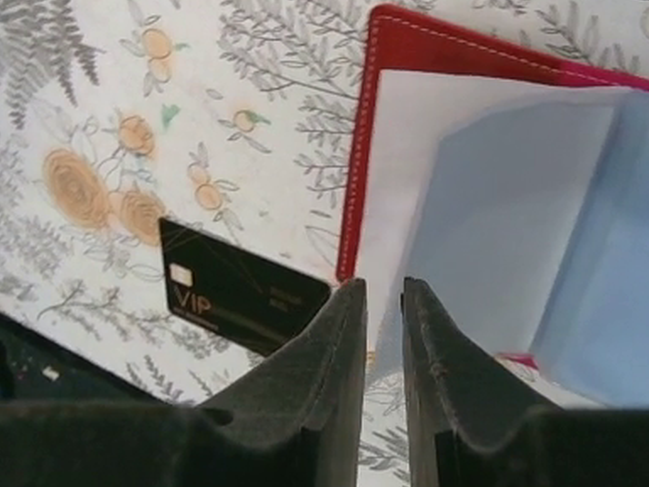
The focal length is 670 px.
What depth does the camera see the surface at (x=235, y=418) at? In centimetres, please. Depth: 7.5 centimetres.
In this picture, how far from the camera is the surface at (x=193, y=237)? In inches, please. The camera is 11.2 inches from the surface at (x=193, y=237).
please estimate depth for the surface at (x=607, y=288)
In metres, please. The surface at (x=607, y=288) sits about 0.184 metres away.
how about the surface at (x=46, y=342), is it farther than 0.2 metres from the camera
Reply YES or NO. YES
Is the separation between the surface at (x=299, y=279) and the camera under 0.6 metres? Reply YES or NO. YES
